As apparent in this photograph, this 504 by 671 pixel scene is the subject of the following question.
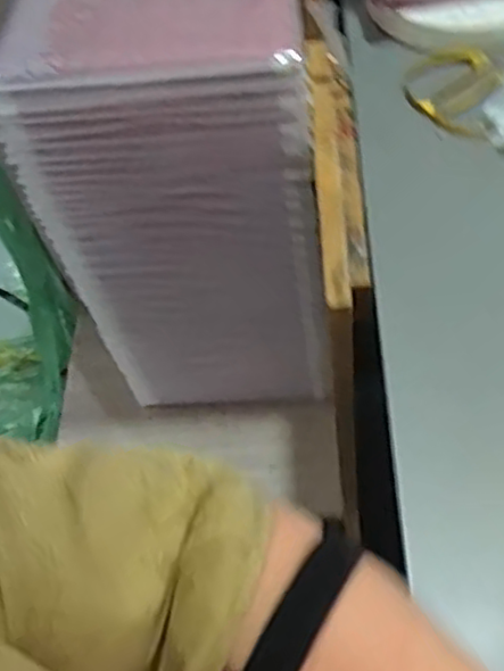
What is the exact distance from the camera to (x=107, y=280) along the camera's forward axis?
2.373 ft

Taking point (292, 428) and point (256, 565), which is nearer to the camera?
point (256, 565)

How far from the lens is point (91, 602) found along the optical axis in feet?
0.914

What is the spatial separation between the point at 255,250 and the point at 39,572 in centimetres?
44.7

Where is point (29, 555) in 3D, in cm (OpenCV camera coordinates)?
(-7.5, 7.4, 26.7)

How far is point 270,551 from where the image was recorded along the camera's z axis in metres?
0.318

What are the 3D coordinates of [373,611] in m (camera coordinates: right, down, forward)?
(0.049, 0.111, 0.313)

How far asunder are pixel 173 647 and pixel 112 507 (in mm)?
67

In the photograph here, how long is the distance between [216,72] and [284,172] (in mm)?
107

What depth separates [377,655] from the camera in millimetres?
306

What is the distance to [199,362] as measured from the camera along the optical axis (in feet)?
2.704

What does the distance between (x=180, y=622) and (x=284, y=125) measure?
0.370 metres

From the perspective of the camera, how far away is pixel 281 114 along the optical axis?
552mm

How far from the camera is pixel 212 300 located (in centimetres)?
74.2

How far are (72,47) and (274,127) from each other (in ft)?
0.510

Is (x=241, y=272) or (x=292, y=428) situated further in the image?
(x=292, y=428)

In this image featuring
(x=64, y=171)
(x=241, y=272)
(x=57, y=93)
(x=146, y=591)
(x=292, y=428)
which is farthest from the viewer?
(x=292, y=428)

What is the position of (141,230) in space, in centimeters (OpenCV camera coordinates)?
(-9.3, -8.9, 66.5)

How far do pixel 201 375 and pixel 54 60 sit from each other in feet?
1.295

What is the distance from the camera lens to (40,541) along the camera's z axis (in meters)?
0.271

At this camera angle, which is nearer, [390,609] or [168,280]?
[390,609]

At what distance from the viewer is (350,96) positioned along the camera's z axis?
614 mm

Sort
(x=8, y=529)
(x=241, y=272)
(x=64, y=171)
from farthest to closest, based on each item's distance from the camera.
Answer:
(x=241, y=272) > (x=64, y=171) > (x=8, y=529)
